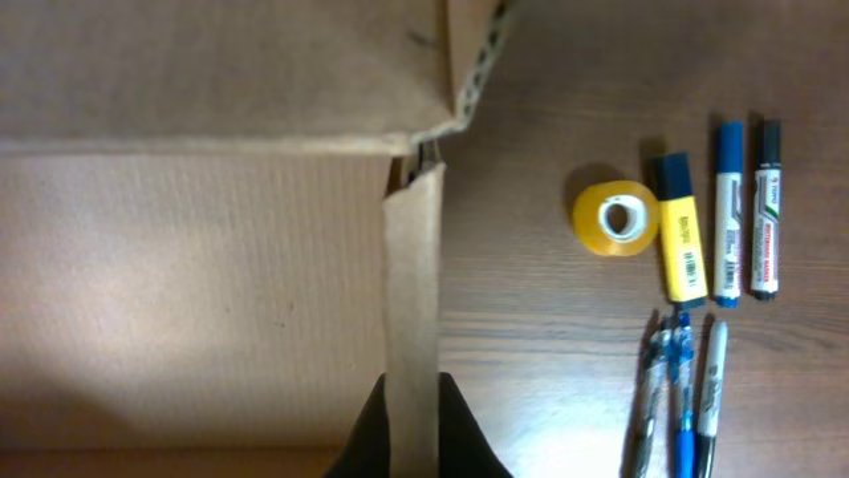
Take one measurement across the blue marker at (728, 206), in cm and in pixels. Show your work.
Real size ≈ 13.8 cm
Edges: (726, 307), (730, 122)
Apparent size = √((730 - 726)² + (307 - 122)²) = 185 px
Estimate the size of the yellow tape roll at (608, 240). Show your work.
Real size ≈ 6.0 cm
Edges: (573, 218), (658, 218)
Apparent size = 658 - 573 = 85 px
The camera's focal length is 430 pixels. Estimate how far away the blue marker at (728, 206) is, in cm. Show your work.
Distance = focal length · real size / apparent size = 430 · 13.8 / 185 = 32.1 cm
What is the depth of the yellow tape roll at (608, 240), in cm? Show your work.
Distance = focal length · real size / apparent size = 430 · 6.0 / 85 = 30.4 cm
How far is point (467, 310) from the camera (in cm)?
29.8
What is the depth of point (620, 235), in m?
0.299
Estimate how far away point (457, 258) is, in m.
0.296
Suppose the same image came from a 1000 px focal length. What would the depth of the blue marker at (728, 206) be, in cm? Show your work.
Distance = focal length · real size / apparent size = 1000 · 13.8 / 185 = 74.6 cm
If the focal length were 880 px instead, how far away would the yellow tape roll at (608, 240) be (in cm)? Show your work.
Distance = focal length · real size / apparent size = 880 · 6.0 / 85 = 62.1 cm
